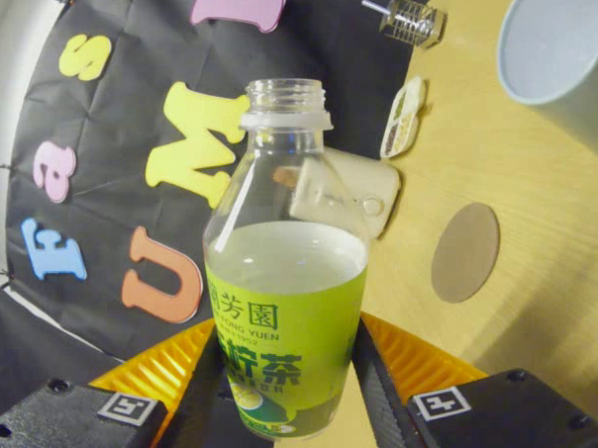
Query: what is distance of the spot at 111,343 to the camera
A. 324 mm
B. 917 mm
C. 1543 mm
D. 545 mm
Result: B
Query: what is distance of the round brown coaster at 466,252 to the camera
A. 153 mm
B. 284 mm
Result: B
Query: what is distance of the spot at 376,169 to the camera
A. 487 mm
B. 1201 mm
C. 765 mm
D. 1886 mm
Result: A
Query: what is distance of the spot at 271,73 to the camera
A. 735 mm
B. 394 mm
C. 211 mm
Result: A
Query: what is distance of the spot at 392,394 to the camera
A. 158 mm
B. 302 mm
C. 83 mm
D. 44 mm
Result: C
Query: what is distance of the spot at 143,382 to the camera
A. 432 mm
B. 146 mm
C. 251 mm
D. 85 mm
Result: D
